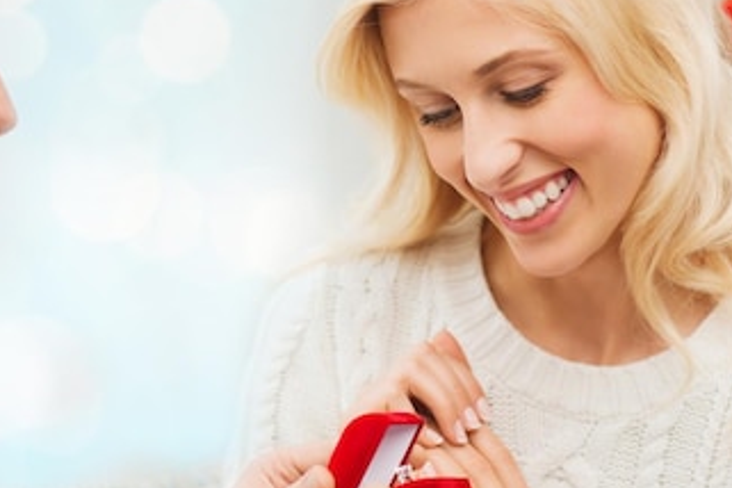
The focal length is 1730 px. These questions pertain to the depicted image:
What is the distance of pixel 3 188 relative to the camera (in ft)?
8.54

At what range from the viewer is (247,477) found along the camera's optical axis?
1512 millimetres

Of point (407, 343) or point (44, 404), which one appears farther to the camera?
point (44, 404)

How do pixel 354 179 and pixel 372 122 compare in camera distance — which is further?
pixel 354 179

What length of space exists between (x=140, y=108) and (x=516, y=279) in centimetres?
107

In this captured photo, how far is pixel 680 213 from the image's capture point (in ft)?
5.38

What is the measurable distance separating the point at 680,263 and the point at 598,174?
177 mm

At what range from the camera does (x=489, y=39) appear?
1.52m

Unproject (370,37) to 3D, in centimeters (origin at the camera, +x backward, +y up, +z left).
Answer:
(-168, 20, 0)

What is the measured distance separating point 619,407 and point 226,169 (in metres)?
1.20

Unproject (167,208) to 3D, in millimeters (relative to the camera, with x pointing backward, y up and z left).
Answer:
(-2737, 56, 315)

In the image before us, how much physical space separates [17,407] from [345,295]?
99 centimetres

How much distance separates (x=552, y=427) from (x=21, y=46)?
1224 millimetres

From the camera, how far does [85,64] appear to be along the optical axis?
2.64m

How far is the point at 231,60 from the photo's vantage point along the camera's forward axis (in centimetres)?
278

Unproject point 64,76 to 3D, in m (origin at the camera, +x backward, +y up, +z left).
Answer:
(-2.63, 0.26, 0.46)

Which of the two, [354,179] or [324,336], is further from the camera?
[354,179]

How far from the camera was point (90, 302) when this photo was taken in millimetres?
2699

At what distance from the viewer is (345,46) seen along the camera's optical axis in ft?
5.49

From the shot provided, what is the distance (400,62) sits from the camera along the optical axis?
1.59 m

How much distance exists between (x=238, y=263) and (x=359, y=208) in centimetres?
94
